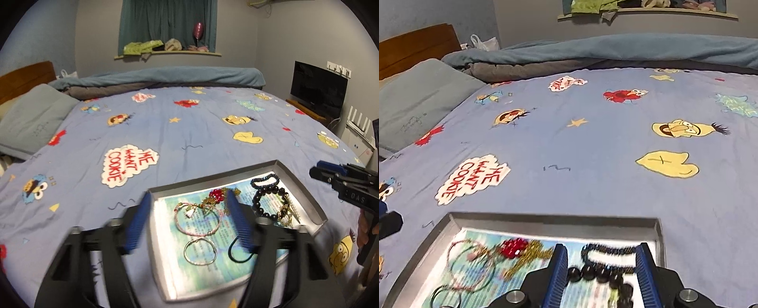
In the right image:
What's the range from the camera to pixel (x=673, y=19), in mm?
1752 millimetres
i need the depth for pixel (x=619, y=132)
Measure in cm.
48.3 centimetres
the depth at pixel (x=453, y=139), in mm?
658 millimetres
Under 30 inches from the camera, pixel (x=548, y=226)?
Yes
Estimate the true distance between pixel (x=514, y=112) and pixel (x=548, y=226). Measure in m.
0.532 metres
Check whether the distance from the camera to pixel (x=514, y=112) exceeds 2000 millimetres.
No
